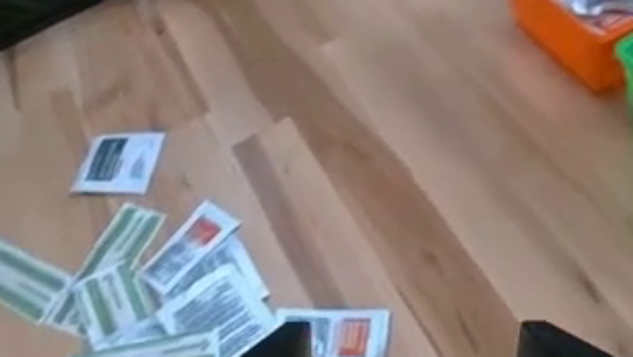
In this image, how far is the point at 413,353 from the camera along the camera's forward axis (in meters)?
0.33

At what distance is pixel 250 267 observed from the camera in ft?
1.26

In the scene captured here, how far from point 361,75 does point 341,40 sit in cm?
4.0

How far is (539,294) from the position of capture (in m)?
0.33

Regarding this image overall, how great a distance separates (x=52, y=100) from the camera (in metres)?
0.52

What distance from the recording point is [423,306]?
0.34 metres

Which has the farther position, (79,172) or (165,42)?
(165,42)

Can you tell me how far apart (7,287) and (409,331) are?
255mm

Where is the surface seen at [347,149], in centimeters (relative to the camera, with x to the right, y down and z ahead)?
(2.0, -1.8, 42.1)

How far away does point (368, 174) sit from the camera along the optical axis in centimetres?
40.6

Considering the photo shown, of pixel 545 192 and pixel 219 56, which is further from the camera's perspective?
pixel 219 56

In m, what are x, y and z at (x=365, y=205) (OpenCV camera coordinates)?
(0.030, 0.016, 0.393)

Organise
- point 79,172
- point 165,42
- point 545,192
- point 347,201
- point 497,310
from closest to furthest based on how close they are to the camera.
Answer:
point 497,310
point 545,192
point 347,201
point 79,172
point 165,42

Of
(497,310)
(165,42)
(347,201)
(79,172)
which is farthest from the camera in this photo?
(165,42)

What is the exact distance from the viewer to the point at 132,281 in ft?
1.31

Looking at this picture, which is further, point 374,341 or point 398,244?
point 398,244

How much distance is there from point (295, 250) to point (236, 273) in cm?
3.6

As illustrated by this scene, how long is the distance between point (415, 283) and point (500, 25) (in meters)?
0.20

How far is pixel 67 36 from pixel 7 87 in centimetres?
6.3

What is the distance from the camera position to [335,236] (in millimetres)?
385

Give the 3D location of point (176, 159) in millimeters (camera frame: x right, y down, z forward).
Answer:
(-92, -12, 453)

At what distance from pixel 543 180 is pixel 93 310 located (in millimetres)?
270

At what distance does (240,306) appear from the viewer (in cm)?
36.8
